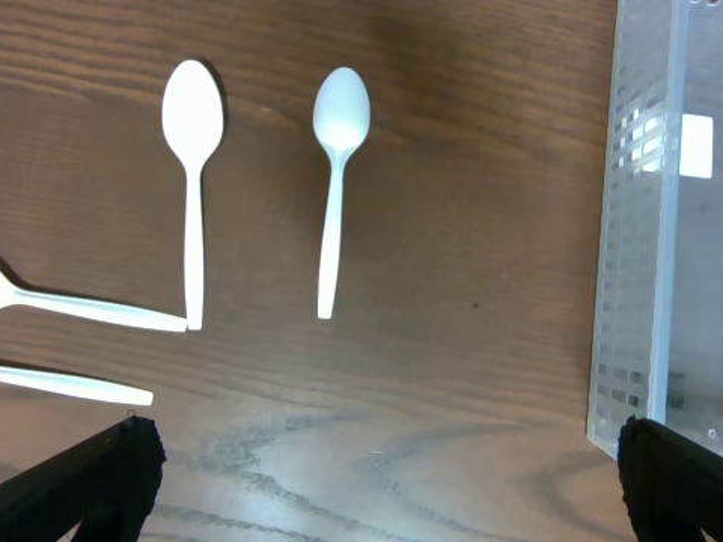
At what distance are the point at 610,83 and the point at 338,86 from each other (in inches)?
7.65

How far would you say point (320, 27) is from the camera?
13.10 inches

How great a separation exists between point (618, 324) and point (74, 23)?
399mm

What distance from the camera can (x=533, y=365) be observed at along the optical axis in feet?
1.060

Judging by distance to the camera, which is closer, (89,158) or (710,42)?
(89,158)

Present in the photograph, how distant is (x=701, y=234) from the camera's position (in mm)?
332

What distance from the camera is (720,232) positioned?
33.3 centimetres

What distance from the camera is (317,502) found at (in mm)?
311

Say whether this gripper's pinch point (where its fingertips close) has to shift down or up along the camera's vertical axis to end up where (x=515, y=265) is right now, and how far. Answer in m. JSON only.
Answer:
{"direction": "up", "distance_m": 0.037}

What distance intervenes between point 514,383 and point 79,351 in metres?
0.279

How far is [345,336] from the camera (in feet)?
1.047

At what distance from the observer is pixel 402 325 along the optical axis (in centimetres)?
32.1

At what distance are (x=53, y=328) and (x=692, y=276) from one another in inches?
16.75

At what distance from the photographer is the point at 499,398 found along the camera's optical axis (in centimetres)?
32.1

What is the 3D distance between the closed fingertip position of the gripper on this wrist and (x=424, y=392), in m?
0.231

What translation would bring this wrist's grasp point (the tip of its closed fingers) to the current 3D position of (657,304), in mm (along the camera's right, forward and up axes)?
(150, 150, 16)

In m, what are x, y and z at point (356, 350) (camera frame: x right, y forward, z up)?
(-0.003, 0.319, -0.051)

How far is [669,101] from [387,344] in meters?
0.212

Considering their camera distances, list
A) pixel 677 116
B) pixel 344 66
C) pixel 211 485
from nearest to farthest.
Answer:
1. pixel 677 116
2. pixel 211 485
3. pixel 344 66

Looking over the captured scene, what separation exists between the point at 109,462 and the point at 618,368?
288 millimetres

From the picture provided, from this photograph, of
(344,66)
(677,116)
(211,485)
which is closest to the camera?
(677,116)

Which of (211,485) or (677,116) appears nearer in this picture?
(677,116)

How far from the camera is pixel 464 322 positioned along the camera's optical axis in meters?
0.323

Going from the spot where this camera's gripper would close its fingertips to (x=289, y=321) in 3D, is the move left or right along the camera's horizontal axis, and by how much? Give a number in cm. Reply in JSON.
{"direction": "left", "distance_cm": 4.9}

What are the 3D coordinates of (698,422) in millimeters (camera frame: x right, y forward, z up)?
(234, 325, -105)

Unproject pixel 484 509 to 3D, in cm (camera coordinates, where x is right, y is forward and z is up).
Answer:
(8.1, 31.5, -15.7)
